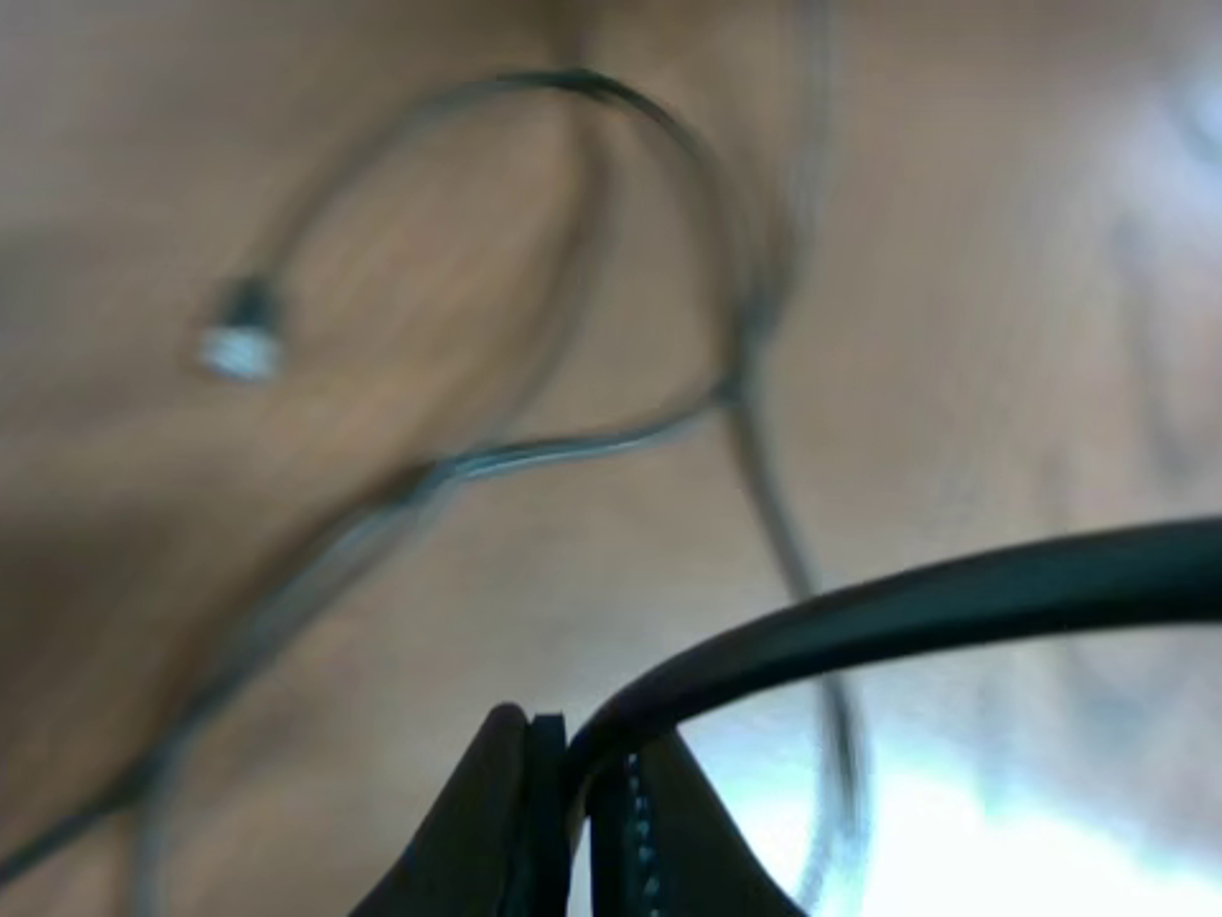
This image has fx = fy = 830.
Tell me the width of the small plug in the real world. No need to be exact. 2 centimeters
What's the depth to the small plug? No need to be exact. 25 centimeters
